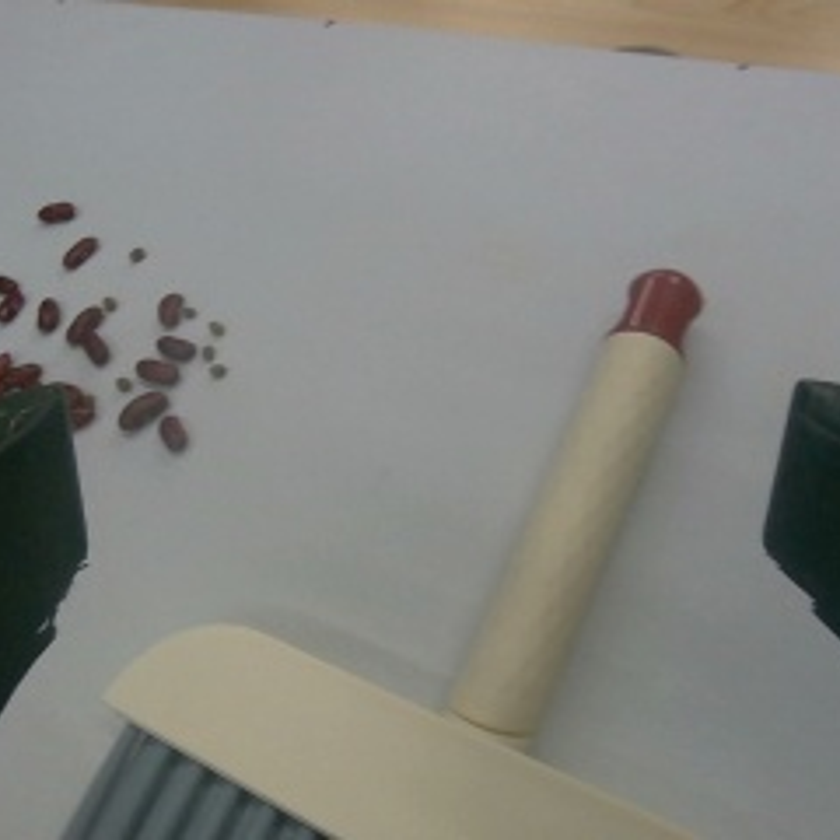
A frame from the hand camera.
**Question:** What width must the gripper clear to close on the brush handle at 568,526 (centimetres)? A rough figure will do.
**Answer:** 2cm

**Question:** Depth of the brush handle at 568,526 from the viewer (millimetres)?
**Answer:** 199mm

